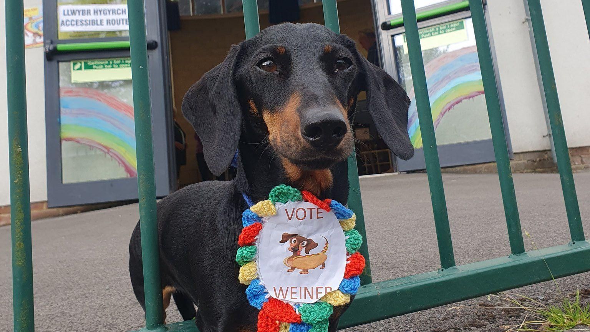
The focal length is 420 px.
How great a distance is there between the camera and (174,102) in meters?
11.4

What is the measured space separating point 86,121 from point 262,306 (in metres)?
4.60

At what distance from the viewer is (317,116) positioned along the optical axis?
1.00 meters

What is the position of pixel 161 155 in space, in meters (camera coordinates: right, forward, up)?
(-1.53, 4.79, 0.12)

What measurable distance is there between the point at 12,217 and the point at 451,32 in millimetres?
5780

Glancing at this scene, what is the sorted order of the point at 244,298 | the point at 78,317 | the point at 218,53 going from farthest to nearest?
the point at 218,53
the point at 78,317
the point at 244,298

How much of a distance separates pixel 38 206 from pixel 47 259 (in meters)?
2.68

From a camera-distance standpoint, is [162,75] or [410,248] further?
[162,75]

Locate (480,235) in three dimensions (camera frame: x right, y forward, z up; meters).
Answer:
(1.29, 2.91, -0.49)

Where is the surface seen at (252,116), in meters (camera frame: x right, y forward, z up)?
(-0.13, 1.31, 0.15)

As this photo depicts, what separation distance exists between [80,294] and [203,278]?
1450 mm

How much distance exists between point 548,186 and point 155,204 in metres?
4.59

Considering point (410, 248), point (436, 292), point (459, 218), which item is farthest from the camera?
point (459, 218)

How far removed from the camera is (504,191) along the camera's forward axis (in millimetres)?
1560

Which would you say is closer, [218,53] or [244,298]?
[244,298]

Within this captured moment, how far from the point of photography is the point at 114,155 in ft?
16.3

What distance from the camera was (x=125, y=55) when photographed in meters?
4.98

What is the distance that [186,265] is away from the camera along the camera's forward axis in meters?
1.45

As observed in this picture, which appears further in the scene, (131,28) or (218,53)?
(218,53)

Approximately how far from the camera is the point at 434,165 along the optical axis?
58.9 inches

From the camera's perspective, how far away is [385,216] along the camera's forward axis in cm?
374

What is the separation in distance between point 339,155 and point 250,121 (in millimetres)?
361

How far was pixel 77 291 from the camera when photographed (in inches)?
93.0
